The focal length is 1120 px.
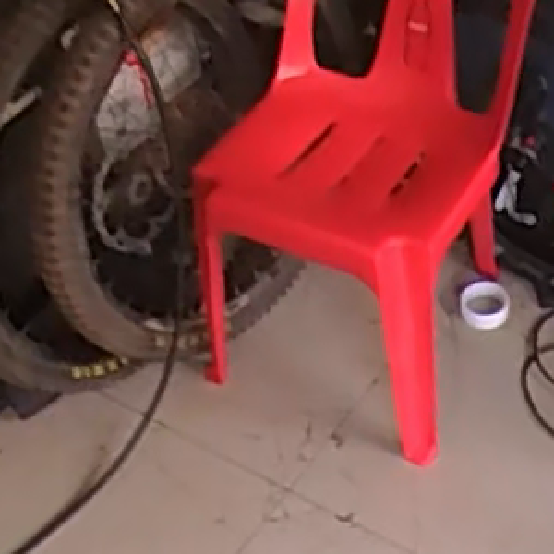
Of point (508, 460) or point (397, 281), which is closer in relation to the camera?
point (397, 281)

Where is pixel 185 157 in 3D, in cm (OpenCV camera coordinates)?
(-13.8, -18.3, 175.9)

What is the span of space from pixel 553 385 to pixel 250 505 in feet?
1.71

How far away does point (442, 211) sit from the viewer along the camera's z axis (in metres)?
1.56

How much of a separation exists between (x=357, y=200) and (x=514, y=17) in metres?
0.35

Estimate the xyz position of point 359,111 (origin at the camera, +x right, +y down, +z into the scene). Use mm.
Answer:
(122, -244, 1657)

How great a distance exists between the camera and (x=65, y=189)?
1507 millimetres

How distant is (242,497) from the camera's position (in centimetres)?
170.5

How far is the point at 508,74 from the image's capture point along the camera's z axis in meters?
1.61

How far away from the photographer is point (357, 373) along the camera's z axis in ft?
6.08

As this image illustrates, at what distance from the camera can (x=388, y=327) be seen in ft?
5.16

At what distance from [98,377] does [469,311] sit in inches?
24.45

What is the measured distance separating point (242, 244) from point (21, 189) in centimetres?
49.3

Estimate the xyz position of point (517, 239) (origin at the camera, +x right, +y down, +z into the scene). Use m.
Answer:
(0.432, -0.068, 1.977)

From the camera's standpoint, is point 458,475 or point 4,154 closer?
point 4,154

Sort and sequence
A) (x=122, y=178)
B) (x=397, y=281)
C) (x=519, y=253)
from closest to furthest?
(x=397, y=281) < (x=122, y=178) < (x=519, y=253)

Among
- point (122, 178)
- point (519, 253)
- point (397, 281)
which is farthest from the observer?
point (519, 253)

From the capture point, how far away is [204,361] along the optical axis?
73.89 inches

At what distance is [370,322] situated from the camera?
1.87m

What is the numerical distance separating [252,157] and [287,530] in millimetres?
551

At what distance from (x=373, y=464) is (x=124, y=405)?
16.14 inches

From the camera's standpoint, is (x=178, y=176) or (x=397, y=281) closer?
(x=397, y=281)

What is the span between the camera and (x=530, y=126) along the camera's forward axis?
1796mm
